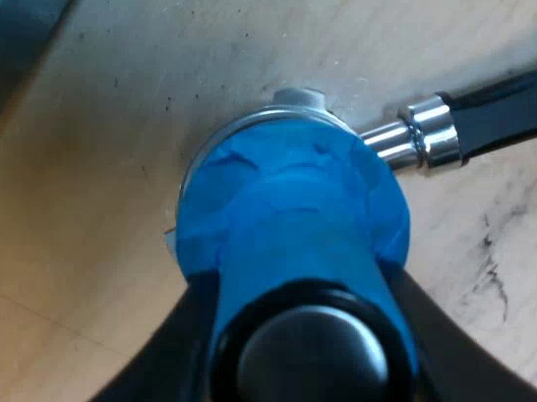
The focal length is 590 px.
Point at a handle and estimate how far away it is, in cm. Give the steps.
Location: (521, 113)
Opposite edges: (513, 78), (530, 137)
Size in the image = sqrt((530 - 513)^2 + (137 - 78)^2) = 61 px
Real size: about 1.9 cm
Depth = focal length * real size / size in the image = 590 * 1.9 / 61 = 18.4 cm
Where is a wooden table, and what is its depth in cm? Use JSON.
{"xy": [103, 226], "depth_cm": 20.1}
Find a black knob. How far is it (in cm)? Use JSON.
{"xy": [310, 354], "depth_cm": 7.7}
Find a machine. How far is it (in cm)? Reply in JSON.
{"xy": [15, 20], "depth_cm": 15.7}
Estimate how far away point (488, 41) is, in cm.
21.3
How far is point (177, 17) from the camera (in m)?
0.200
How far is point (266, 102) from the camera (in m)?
0.205
